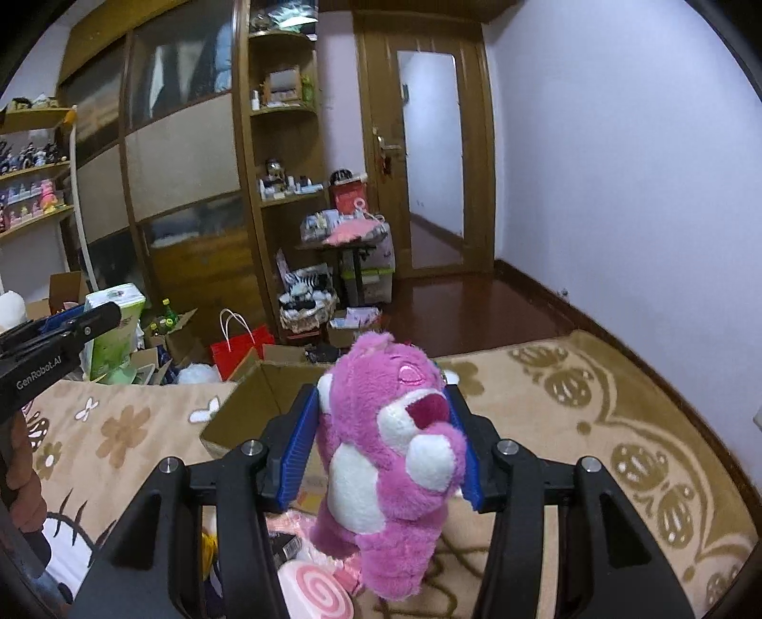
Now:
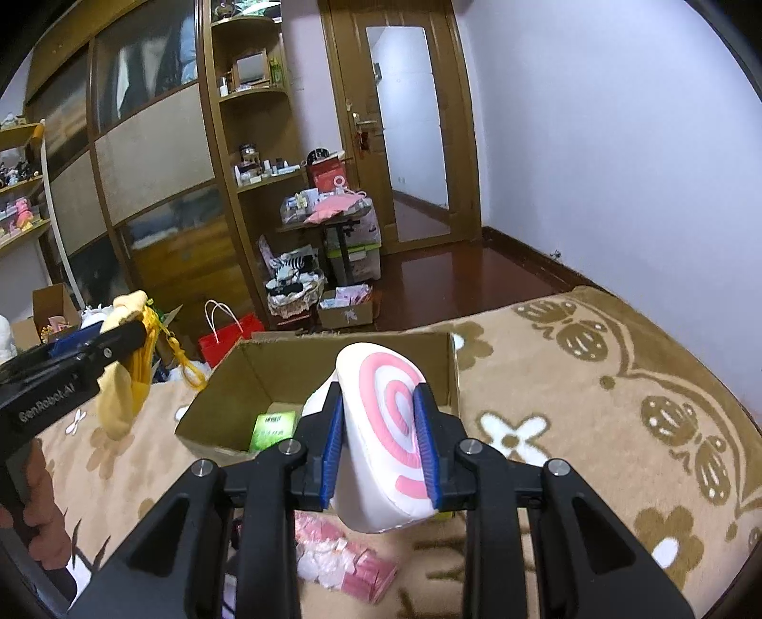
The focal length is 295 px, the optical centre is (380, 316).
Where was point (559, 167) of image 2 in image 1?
[573, 207]
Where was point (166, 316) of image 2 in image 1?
[180, 317]
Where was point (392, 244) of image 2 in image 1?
[406, 268]
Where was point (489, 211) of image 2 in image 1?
[503, 244]
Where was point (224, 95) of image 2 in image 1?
[255, 109]
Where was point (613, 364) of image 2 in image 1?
[593, 411]
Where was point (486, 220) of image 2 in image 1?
[499, 253]
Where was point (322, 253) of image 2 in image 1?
[337, 272]
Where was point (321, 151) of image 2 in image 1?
[344, 172]
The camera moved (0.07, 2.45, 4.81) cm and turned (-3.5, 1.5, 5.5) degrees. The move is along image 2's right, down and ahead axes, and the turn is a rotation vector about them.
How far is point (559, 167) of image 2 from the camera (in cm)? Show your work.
Match in image 1: (573, 207)
Lens distortion: too large to triangulate
Depth by eye ≈ 115.3 cm
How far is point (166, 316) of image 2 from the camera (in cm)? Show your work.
Match in image 1: (180, 317)
Lens distortion: too large to triangulate
Depth by eye ≈ 101.5 cm
